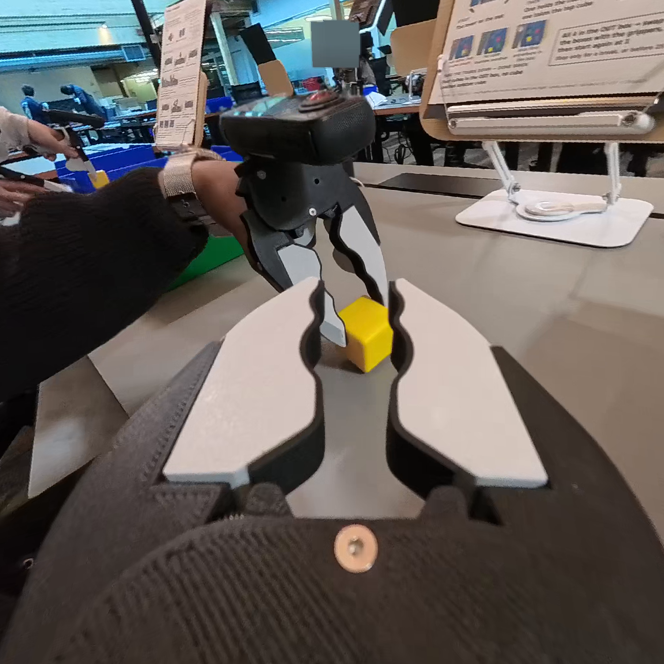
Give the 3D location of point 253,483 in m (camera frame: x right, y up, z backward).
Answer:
(-0.014, -0.027, -0.068)

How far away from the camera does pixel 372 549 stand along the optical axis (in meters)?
0.054

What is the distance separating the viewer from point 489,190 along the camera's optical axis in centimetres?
59.9

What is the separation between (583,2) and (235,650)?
0.521 m

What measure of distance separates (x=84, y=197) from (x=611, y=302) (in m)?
0.452

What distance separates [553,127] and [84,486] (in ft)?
1.516

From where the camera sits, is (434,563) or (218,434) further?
(218,434)

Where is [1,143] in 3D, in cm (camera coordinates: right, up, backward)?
(-67.9, 39.7, -76.0)

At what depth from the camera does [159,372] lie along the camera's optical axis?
363mm

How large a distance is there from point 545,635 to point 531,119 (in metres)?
0.453

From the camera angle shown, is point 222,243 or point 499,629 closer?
point 499,629

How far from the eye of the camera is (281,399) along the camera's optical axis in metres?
0.081

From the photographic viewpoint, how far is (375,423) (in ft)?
0.868

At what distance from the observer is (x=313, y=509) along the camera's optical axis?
0.226 metres

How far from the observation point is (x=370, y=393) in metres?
0.288

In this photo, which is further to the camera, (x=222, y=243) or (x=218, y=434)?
(x=222, y=243)

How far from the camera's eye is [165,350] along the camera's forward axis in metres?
0.392
